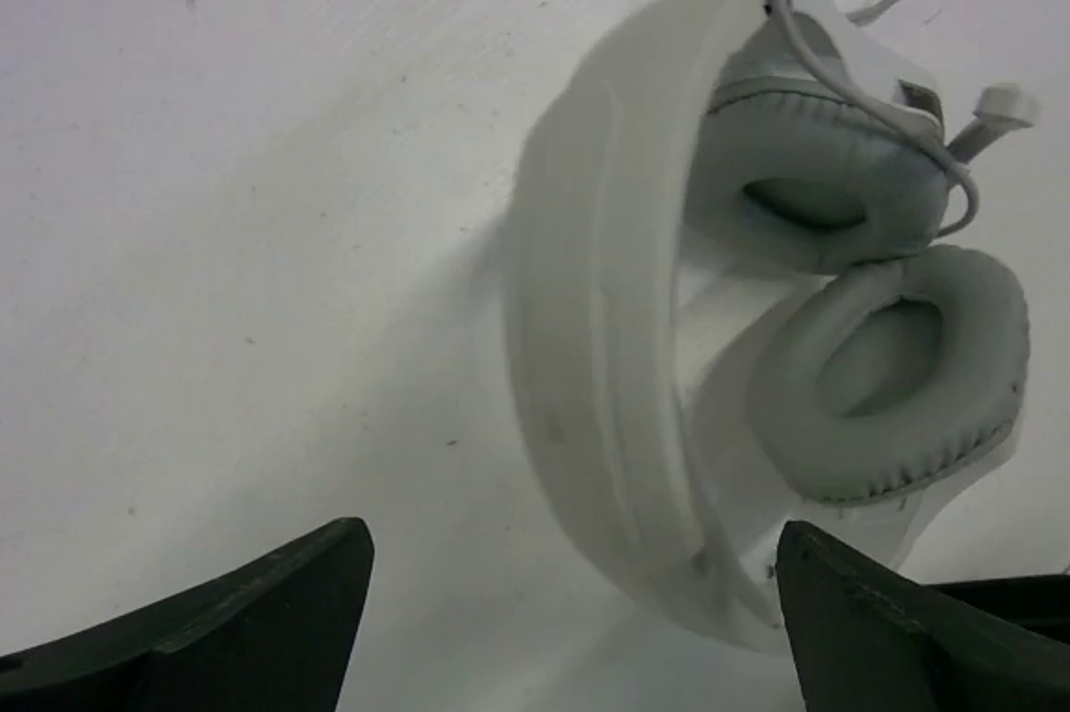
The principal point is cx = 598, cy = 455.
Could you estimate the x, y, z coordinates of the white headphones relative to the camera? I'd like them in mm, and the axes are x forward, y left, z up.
(212, -46, 97)
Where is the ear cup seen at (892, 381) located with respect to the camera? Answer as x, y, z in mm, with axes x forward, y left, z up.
(254, -104, 26)
